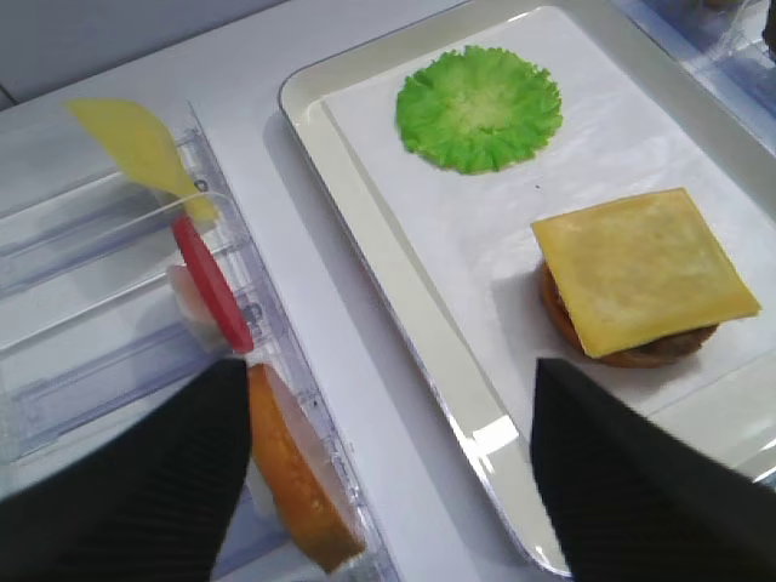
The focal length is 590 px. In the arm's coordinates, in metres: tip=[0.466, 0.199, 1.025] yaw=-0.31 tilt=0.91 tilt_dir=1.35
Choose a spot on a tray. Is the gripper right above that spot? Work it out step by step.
Tray: at (489, 417)
Going straight down, the gripper lands at: (436, 525)
Error right in the picture ≈ 0.030 m
Error up in the picture ≈ 0.051 m
Picture right, in the arm's axes = (cos(yaw), sin(yaw)) = (cos(-0.31), sin(-0.31)) = (0.952, -0.305)
Picture up, in the arm's axes = (-sin(yaw), cos(yaw)) = (0.305, 0.952)
Move = error right × picture right + error up × picture up = 0.030 × (0.952, -0.305) + 0.051 × (0.305, 0.952) = (0.044, 0.039) m
New position = tip + move = (0.466, 0.199) + (0.044, 0.039) = (0.510, 0.238) m
Distance to move = √(0.044² + 0.039²) = 0.059 m
Lined up (within 0.02 m)? 0.059 ≥ 0.02, so no
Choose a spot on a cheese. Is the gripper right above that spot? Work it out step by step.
Cheese: at (643, 272)
Going straight down, the gripper lands at: (436, 525)
Error right in the picture ≈ 0.113 m
Error up in the picture ≈ 0.112 m
Picture right, in the arm's axes = (cos(yaw), sin(yaw)) = (cos(-0.31), sin(-0.31)) = (0.952, -0.305)
Picture up, in the arm's axes = (-sin(yaw), cos(yaw)) = (0.305, 0.952)
Move = error right × picture right + error up × picture up = 0.113 × (0.952, -0.305) + 0.112 × (0.305, 0.952) = (0.142, 0.072) m
New position = tip + move = (0.466, 0.199) + (0.142, 0.072) = (0.608, 0.271) m
Distance to move = √(0.142² + 0.072²) = 0.159 m
Lined up (within 0.02 m)? 0.159 ≥ 0.02, so no
